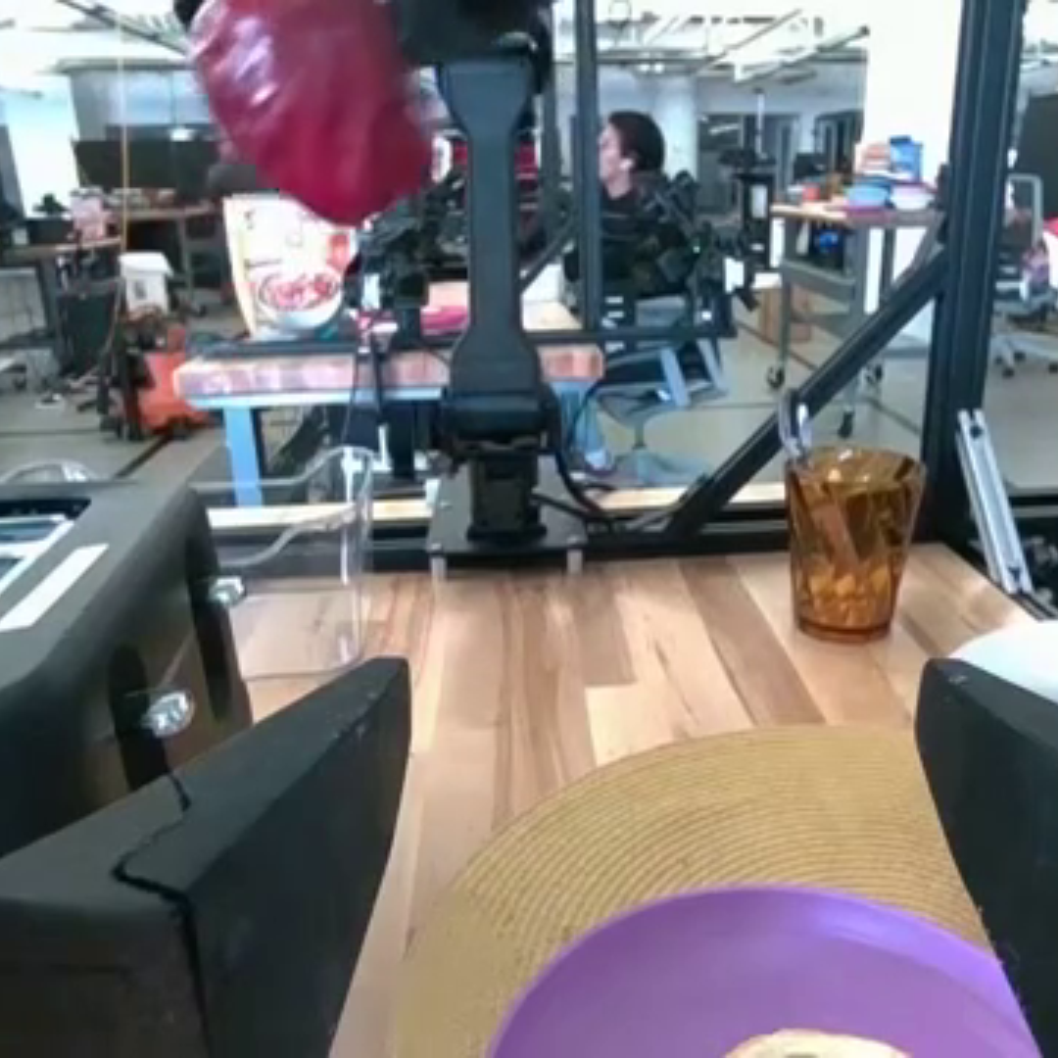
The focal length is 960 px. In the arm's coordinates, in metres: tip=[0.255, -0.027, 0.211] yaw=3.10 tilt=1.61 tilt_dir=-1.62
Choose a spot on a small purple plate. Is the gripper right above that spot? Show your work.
Small purple plate: at (718, 968)
Where the gripper would land: below the image
Error right in the image ≈ 0.029 m
Error up in the image ≈ 0.188 m
Image right, in the arm's axes = (cos(yaw), sin(yaw)) = (cos(3.10), sin(3.10)) = (-0.999, 0.042)
Image up, in the arm's axes = (-sin(yaw), cos(yaw)) = (-0.042, -0.999)
Move = error right · image right + error up · image up = 0.029 · (-0.999, 0.042) + 0.188 · (-0.042, -0.999) = (-0.037, -0.187) m
Target = tip + move = (0.255, -0.027) + (-0.037, -0.187) = (0.218, -0.214) m
Length of the move = √((-0.037)² + (-0.187)²) = 0.191 m
Lined up (within 0.02 m)? 0.191 ≥ 0.02, so no
